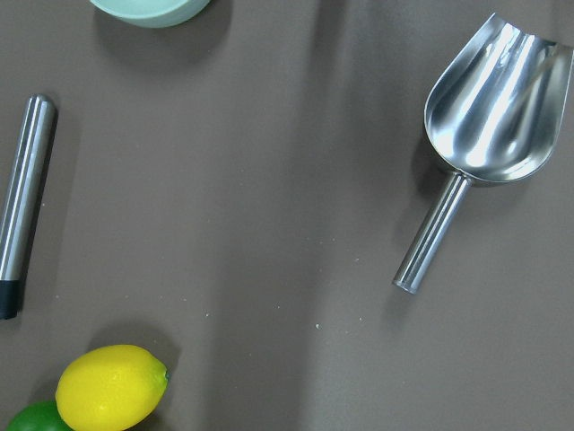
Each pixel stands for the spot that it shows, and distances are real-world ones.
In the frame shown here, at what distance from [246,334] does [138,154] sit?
19.0 cm

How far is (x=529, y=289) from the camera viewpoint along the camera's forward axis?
0.33 metres

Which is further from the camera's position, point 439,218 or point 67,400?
point 67,400

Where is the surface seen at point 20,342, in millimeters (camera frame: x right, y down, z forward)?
(-252, 121, 389)

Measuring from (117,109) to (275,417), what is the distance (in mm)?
312

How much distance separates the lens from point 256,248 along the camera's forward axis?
36.4cm

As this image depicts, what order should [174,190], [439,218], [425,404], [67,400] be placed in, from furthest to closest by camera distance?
1. [174,190]
2. [425,404]
3. [67,400]
4. [439,218]

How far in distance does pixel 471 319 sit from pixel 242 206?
213 mm

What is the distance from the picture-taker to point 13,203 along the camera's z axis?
14.76 inches

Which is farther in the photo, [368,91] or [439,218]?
[368,91]

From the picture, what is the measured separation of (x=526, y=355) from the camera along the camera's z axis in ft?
1.08

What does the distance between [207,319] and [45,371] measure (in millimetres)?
165

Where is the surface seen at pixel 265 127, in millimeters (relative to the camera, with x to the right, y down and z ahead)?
(-20, -77, 369)

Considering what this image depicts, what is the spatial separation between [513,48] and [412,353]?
260 mm

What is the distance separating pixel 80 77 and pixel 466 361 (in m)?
0.43

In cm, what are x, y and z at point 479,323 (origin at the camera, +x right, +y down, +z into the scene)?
(15.5, 8.9, 33.6)

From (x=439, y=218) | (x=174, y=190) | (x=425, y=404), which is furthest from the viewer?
(x=174, y=190)

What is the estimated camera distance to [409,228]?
0.35 meters

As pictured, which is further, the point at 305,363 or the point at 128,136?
the point at 128,136

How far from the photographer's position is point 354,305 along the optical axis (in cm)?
35.0

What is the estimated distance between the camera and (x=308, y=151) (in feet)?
1.19

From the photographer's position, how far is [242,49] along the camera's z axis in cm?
37.6

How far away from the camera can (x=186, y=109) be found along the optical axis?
1.245 ft
